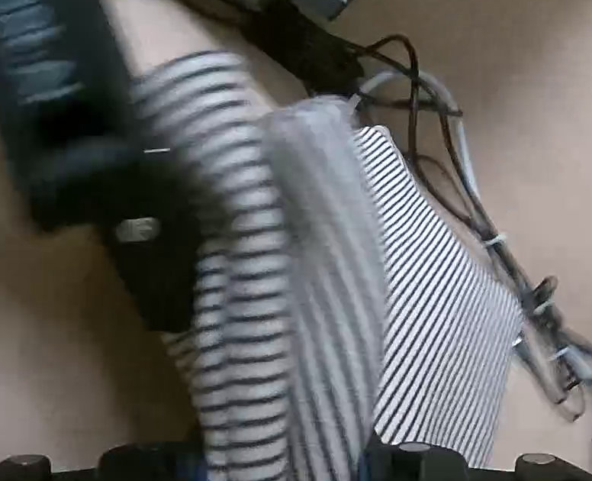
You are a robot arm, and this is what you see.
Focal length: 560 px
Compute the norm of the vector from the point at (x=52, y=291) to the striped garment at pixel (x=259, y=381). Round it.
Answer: The distance is about 0.11 meters.
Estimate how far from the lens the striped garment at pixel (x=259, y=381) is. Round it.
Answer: Approximately 0.09 meters.
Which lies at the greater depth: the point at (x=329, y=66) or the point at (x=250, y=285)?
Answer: Farther: the point at (x=329, y=66)
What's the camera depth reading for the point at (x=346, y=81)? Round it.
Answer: I'd say 0.47 meters.
